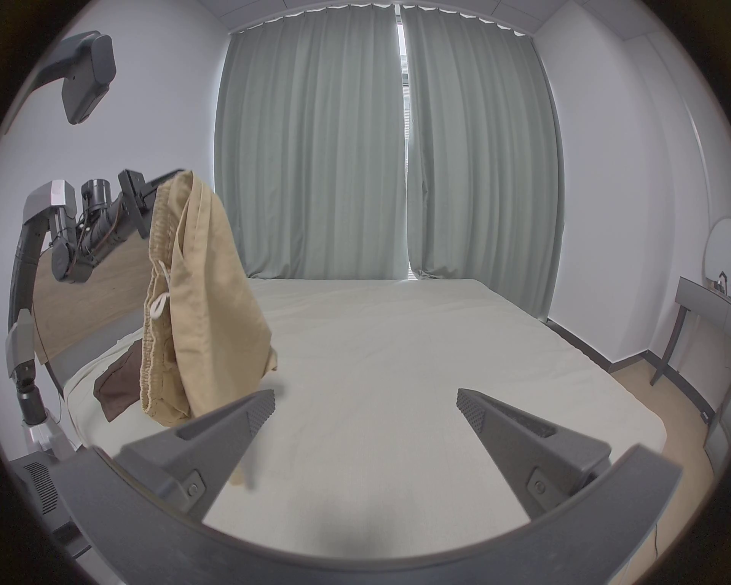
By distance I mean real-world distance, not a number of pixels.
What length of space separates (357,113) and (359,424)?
1.698 metres

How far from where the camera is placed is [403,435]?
1.066 feet

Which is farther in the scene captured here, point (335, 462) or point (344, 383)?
point (344, 383)

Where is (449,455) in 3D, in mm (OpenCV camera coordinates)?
(149, 289, 272)

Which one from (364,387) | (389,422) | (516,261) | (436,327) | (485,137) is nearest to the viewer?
(389,422)

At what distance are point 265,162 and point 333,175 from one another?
1.774 ft

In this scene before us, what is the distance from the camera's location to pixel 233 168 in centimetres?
121.7

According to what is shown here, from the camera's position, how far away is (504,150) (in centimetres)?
106.3

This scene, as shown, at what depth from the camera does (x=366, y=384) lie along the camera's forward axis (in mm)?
465

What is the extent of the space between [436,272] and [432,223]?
361 millimetres

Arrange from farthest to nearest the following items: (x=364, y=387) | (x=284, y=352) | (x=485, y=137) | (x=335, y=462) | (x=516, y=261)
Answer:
(x=516, y=261), (x=485, y=137), (x=284, y=352), (x=364, y=387), (x=335, y=462)

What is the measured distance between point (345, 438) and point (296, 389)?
7.30 inches

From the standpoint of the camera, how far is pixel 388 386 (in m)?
0.456

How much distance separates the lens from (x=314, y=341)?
0.659 meters

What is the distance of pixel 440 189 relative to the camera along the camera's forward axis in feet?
3.942

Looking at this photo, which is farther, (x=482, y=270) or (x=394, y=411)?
(x=482, y=270)

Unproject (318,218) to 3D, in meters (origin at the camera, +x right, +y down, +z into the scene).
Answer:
(-0.342, -0.536, 1.358)

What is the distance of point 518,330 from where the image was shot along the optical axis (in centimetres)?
67.1

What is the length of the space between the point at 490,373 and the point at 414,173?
1.274 metres

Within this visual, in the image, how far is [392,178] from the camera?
4.046 feet

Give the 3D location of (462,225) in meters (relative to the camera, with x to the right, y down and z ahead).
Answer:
(0.698, -0.486, 1.293)

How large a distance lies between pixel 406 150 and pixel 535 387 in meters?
1.472

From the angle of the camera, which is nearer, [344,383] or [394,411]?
[394,411]
